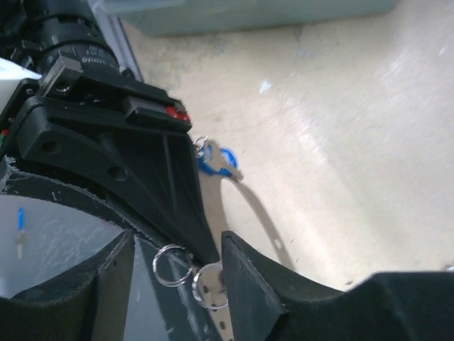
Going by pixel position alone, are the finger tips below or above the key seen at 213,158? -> below
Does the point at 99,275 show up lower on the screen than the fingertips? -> yes
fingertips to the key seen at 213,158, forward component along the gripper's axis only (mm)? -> 96 millimeters
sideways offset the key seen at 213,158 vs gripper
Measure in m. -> 0.027 meters to the right
